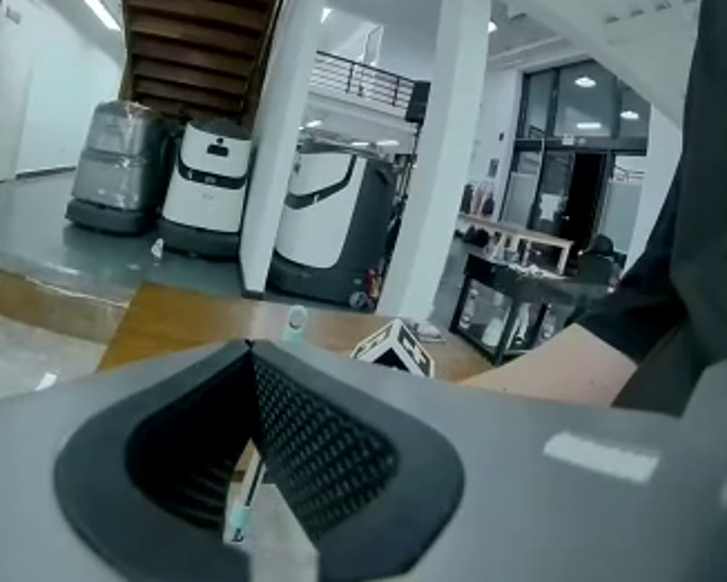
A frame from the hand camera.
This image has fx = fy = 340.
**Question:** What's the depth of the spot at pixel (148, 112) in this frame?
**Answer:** 1.89 meters

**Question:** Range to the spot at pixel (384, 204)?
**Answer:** 2.24 meters

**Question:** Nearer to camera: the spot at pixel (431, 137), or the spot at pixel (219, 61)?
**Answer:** the spot at pixel (431, 137)

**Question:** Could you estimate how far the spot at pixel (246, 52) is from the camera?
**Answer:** 2.17 meters

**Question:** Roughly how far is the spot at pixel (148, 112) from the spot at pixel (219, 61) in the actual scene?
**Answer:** 0.87 meters

